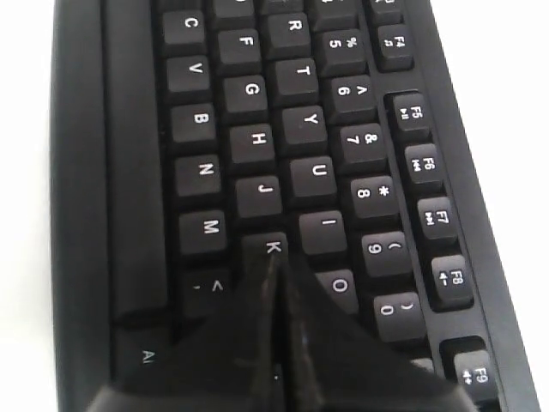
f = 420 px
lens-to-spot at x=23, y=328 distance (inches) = 5
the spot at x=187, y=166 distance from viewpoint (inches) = 6
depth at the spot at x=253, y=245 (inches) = 5
